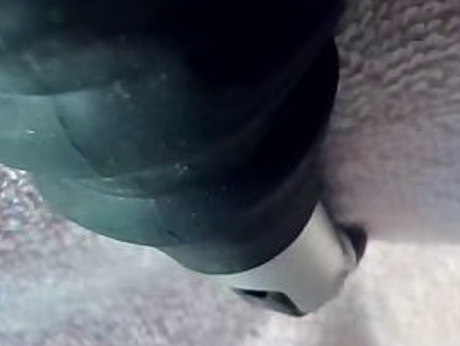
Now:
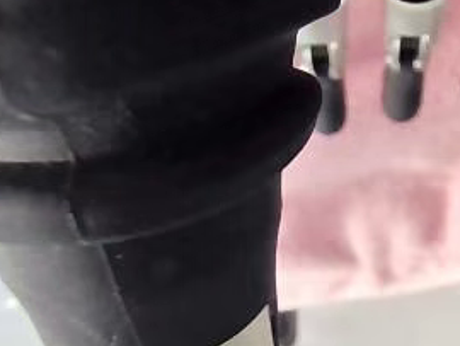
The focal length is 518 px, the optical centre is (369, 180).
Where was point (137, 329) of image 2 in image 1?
on the gripper
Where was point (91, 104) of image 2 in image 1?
on the gripper
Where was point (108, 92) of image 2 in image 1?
on the gripper
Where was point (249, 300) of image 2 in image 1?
on the gripper
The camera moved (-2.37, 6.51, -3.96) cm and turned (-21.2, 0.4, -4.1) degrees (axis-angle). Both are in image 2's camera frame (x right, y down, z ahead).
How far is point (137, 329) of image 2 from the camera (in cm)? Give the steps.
Match in image 1: it moves with the camera, so can't triangulate
Depth ≈ 6.6 cm
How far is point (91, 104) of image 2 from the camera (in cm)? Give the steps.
Match in image 1: it moves with the camera, so can't triangulate
Depth ≈ 4.6 cm
